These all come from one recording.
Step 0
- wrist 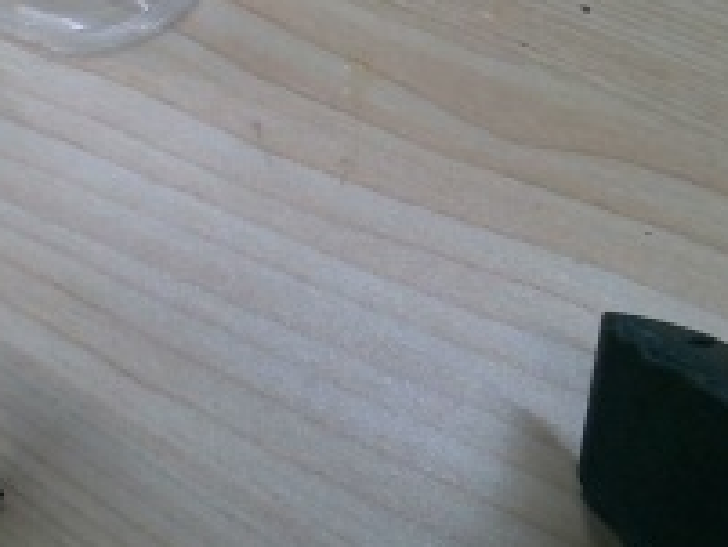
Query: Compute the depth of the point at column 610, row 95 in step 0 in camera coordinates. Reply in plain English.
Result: The range from the camera to the point at column 610, row 95 in step 0 is 14.8 centimetres.
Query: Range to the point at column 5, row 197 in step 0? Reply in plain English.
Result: The camera is separated from the point at column 5, row 197 in step 0 by 11.7 centimetres.
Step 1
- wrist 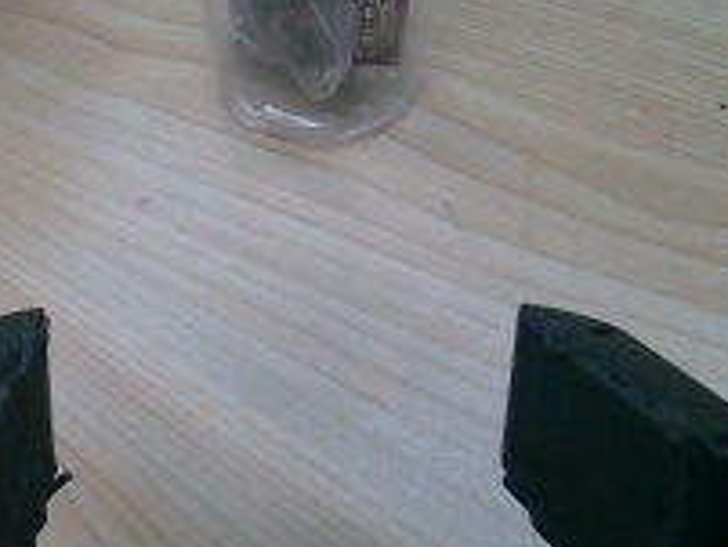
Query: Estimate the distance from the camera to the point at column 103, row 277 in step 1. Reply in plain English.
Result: The range from the camera to the point at column 103, row 277 in step 1 is 15.9 centimetres.
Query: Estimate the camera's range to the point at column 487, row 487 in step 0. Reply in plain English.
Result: Relative to the camera, the point at column 487, row 487 in step 0 sits at a depth of 10.6 centimetres.
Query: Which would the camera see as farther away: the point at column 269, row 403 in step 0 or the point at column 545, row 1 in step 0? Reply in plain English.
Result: In terms of distance to the camera, between the point at column 269, row 403 in step 0 and the point at column 545, row 1 in step 0 the larger belongs to the point at column 545, row 1 in step 0.
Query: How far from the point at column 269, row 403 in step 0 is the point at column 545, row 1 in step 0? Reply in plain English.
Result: distance from the point at column 545, row 1 in step 0 to the point at column 269, row 403 in step 0 is roughly 9.7 centimetres
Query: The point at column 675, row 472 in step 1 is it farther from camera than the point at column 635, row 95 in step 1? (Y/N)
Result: N
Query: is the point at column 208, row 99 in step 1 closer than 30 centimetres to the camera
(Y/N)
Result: Y
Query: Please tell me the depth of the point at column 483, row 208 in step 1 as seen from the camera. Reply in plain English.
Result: Looking through the camera, the point at column 483, row 208 in step 1 is about 17.5 centimetres away.
